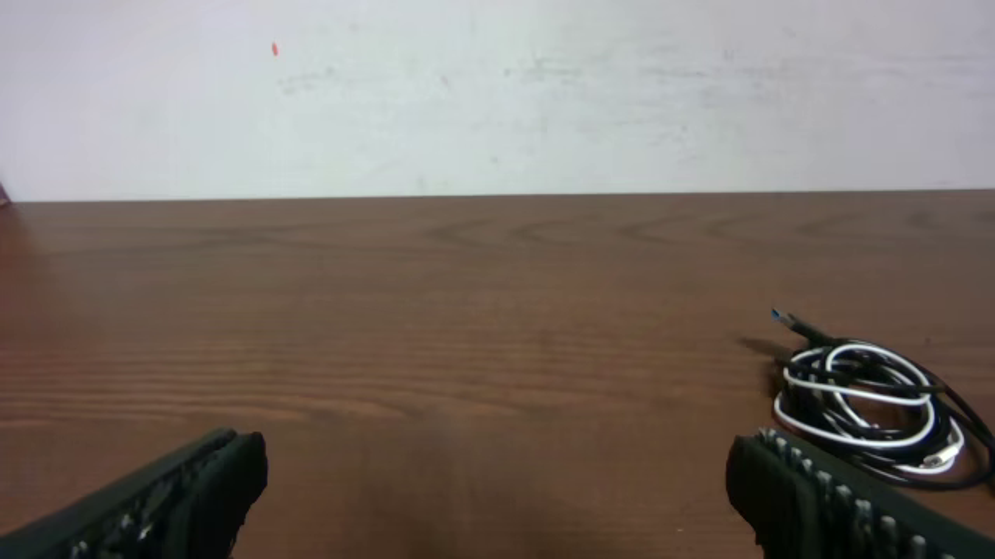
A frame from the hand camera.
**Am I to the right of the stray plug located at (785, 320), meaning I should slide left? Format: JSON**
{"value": false}

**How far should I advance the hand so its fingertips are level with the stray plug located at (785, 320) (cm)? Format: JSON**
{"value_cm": 25.4}

